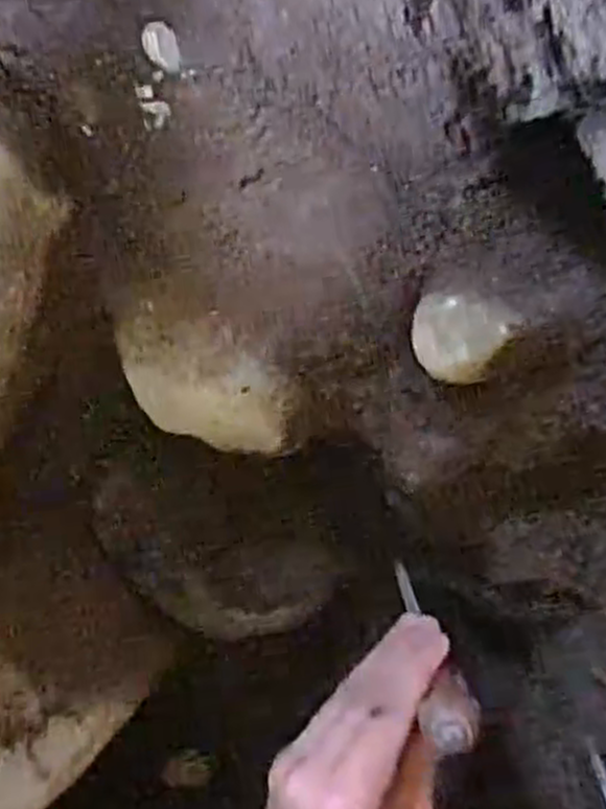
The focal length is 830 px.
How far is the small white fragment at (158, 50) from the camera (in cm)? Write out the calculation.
Opposite edges: (153, 20), (168, 74)
True span ≈ 3.2 cm
Span in the image = √((168 − 153)² + (74 − 20)²) = 56 px
Distance from the camera = focal length × true span / span in the image = 830 × 3.2 / 56 = 47.4 cm
